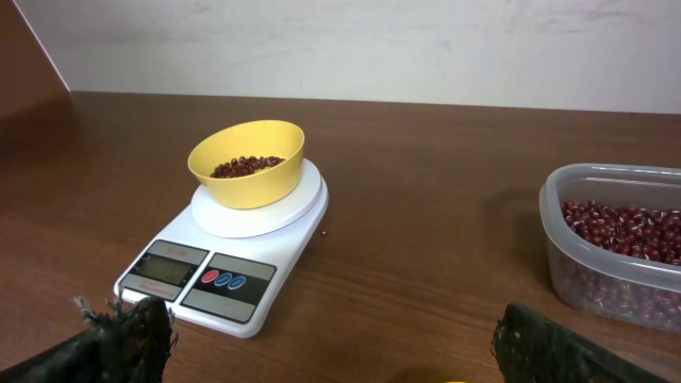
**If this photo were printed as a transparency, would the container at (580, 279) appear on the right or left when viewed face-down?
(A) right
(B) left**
(B)

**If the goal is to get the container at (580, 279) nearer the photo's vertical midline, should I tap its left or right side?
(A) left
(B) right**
(B)

